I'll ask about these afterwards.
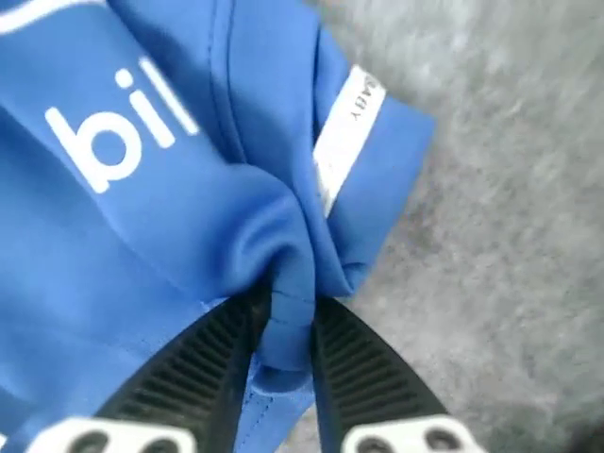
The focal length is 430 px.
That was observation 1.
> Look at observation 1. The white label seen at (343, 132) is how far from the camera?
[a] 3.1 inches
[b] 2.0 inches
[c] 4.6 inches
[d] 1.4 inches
c
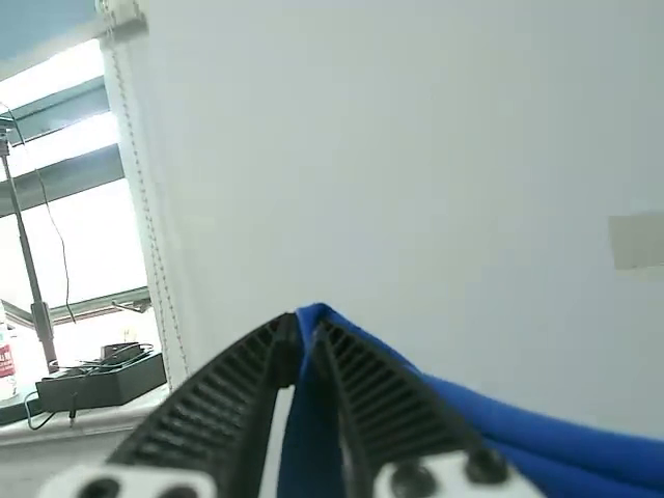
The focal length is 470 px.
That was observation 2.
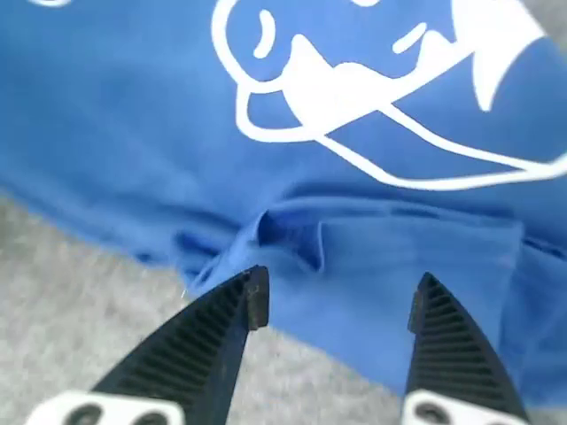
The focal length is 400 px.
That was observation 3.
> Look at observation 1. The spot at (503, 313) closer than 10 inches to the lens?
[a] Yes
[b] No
a
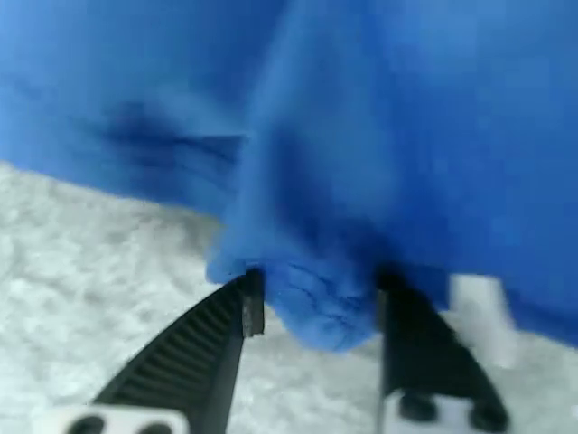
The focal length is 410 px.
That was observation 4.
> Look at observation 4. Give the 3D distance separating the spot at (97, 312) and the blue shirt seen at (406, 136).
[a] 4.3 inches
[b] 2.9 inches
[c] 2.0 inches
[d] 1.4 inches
a
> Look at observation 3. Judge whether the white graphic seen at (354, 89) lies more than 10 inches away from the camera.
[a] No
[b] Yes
a
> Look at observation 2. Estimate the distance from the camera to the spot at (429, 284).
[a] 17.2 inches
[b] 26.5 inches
a
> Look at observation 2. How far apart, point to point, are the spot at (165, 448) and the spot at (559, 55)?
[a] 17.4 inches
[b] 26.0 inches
a
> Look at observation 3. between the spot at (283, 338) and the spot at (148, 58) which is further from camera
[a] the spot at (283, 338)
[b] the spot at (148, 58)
a
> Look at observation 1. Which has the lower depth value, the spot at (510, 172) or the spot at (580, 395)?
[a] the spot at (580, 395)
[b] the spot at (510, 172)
b
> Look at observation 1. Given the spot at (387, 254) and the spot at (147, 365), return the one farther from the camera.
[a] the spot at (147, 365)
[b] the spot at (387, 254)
b
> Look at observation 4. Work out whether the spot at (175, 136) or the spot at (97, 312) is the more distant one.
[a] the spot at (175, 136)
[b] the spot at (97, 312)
b
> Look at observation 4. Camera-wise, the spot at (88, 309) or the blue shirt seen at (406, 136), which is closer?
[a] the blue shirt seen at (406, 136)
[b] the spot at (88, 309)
a
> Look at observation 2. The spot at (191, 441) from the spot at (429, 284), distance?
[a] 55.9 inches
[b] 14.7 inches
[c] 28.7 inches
b
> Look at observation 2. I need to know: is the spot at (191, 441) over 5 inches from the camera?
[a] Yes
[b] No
b
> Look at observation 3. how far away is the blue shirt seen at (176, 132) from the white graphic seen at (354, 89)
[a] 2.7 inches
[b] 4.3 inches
a
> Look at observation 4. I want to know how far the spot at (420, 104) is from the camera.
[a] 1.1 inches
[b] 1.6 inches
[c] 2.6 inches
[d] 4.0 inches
d
